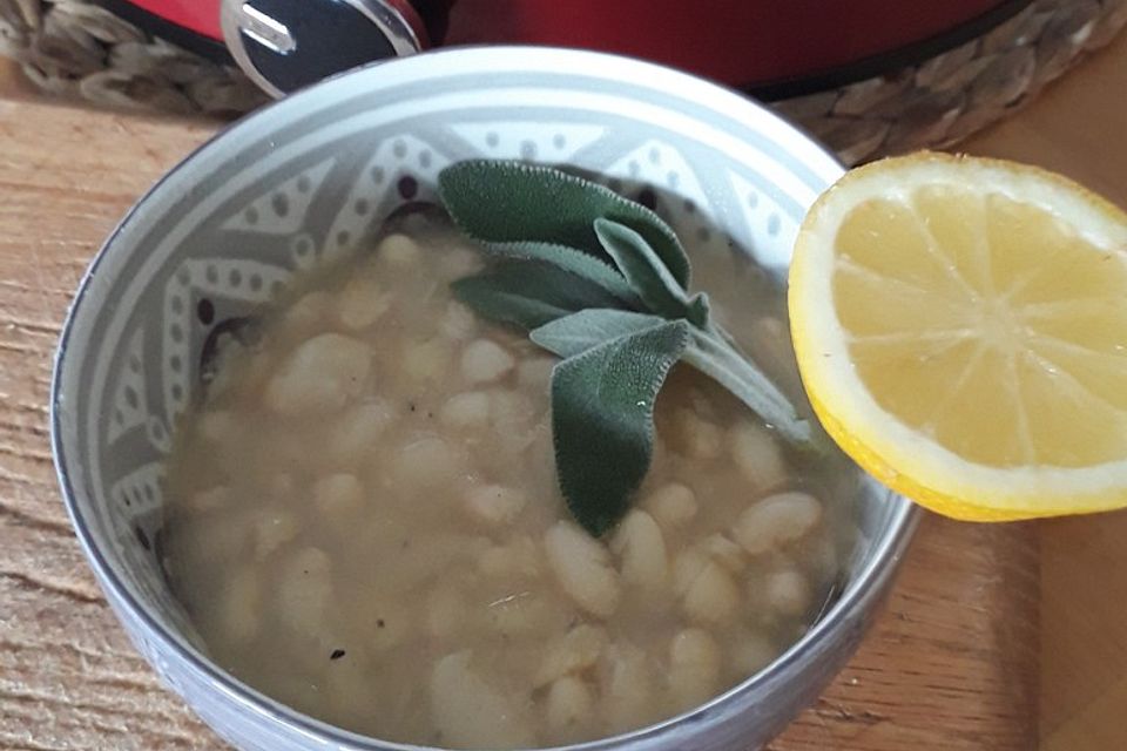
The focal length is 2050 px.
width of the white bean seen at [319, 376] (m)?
~0.012 meters
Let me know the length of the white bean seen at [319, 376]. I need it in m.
~0.019 meters
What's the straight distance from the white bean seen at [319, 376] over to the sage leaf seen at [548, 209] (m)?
~0.047 meters
